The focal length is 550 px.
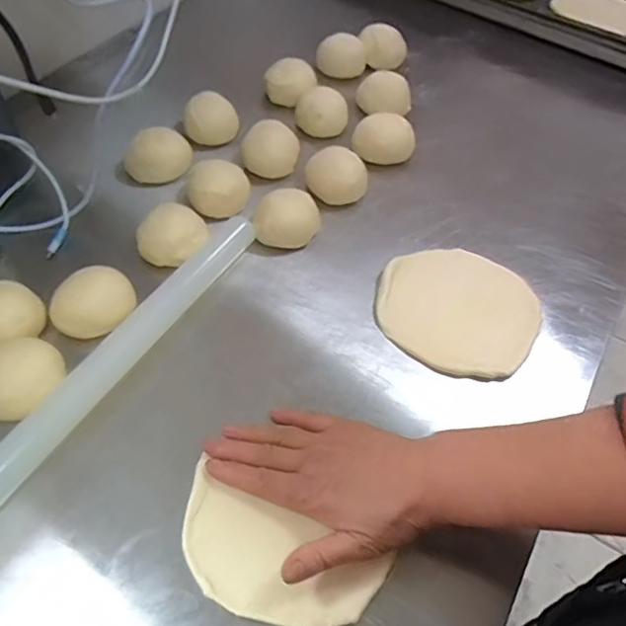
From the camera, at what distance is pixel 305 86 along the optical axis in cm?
65.8

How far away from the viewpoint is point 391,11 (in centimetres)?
89.3

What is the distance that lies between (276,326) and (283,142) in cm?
22.5

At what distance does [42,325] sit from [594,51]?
2.611 feet

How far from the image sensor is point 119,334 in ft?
1.563

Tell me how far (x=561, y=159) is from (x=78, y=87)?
0.624 m

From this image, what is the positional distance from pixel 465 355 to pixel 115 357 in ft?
0.987

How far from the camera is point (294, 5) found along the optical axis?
94.3 centimetres

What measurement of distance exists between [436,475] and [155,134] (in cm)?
43.9

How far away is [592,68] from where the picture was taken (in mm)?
785

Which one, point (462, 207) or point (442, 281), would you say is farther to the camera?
point (462, 207)

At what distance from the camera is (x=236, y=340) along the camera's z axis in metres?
0.487

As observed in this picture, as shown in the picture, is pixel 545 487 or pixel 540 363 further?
pixel 540 363

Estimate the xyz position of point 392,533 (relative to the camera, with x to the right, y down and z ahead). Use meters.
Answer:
(0.051, 0.141, 0.351)

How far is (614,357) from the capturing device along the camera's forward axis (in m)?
1.583

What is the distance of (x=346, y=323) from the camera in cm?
48.8

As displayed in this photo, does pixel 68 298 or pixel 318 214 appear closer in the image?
pixel 68 298

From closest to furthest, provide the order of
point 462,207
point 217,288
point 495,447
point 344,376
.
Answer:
1. point 495,447
2. point 344,376
3. point 217,288
4. point 462,207

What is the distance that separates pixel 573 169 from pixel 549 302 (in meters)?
0.210

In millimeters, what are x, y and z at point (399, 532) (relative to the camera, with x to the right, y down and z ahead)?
(55, 140, 352)

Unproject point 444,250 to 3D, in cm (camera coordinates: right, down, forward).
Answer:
(12.8, -6.1, 53.4)

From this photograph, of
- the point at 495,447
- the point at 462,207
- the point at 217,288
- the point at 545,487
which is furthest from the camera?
the point at 462,207

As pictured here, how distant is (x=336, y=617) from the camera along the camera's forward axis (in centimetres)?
35.4
